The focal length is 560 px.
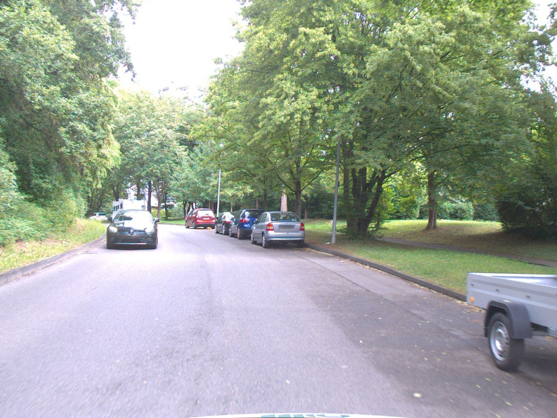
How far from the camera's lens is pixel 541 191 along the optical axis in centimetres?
2362

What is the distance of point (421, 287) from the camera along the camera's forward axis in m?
11.3

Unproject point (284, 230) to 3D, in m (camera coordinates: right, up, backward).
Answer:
(0.23, -0.80, -22.22)

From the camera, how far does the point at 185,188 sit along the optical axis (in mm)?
63810

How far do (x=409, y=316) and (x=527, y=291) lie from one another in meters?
2.86

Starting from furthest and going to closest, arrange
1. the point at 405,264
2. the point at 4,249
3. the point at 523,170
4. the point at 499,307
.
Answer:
the point at 523,170 > the point at 4,249 > the point at 405,264 > the point at 499,307

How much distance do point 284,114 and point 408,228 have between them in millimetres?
20825

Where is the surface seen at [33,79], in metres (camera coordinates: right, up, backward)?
(-7.57, 3.80, -17.35)

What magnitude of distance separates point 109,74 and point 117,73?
5.64 ft

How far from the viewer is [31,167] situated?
85.6 ft

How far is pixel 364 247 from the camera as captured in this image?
19.6 meters

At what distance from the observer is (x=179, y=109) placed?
71.8 m

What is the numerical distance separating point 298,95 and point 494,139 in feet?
21.8

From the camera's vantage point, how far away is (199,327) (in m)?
7.25

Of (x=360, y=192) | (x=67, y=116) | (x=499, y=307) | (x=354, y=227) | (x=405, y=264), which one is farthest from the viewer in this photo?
(x=354, y=227)

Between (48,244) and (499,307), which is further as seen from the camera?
(48,244)

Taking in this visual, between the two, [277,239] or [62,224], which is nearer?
[277,239]

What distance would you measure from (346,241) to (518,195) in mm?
6868

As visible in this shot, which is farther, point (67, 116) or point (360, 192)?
point (360, 192)

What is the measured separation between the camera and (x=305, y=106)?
18.2m

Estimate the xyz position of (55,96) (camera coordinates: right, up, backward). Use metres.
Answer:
(-7.08, 3.41, -17.83)

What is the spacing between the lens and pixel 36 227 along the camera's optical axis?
19446mm

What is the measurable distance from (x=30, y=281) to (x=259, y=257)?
7981mm
